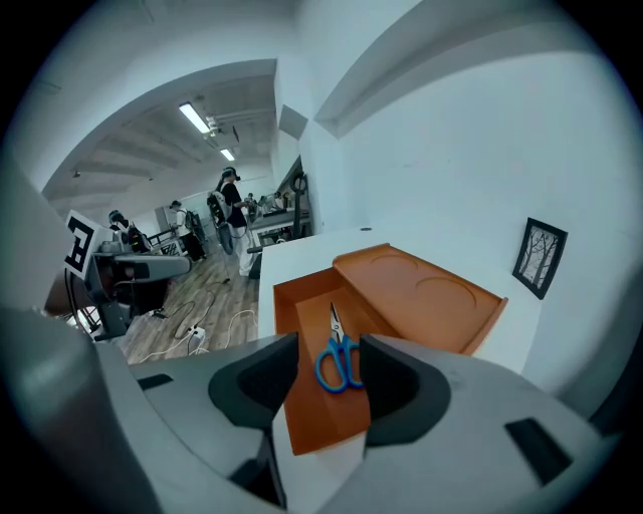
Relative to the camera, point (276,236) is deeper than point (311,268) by 1.561 m.
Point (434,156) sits 0.460 m from the camera.
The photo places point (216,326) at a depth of 1.441 m.
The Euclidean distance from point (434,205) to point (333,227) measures 0.830 m.
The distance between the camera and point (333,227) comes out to 1.272 m.
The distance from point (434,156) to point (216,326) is 2.276 m.
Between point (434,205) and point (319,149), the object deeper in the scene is point (319,149).
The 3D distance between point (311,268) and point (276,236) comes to 1.716 m.
